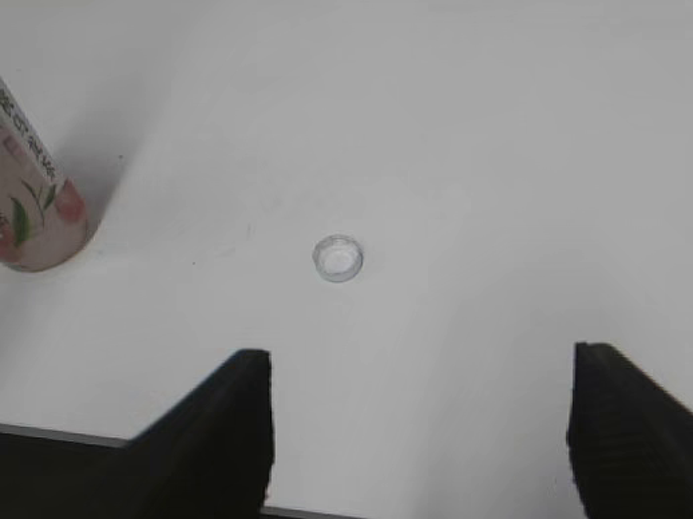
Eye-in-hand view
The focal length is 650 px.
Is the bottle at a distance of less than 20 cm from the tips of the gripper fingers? No
